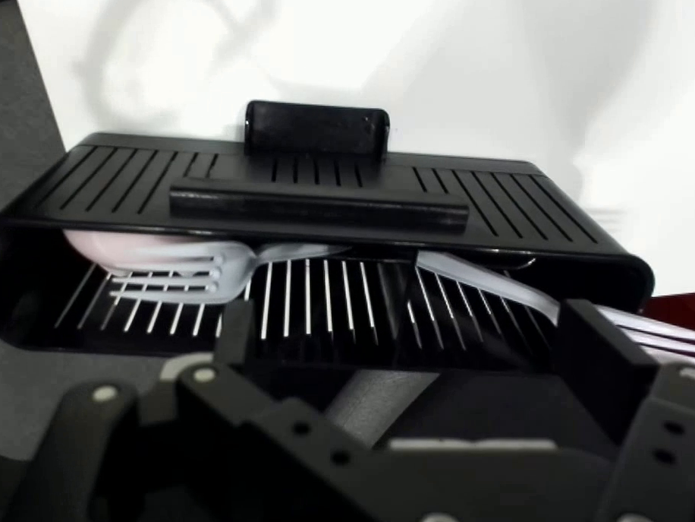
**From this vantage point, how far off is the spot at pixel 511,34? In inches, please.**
11.2 in from the camera.

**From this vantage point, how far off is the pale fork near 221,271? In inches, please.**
7.9 in from the camera.

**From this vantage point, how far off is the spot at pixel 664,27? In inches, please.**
11.5 in from the camera.

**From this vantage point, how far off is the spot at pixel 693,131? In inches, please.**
12.6 in from the camera.

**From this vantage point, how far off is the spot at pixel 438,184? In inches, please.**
10.7 in from the camera.

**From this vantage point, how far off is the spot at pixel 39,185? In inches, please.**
8.7 in from the camera.

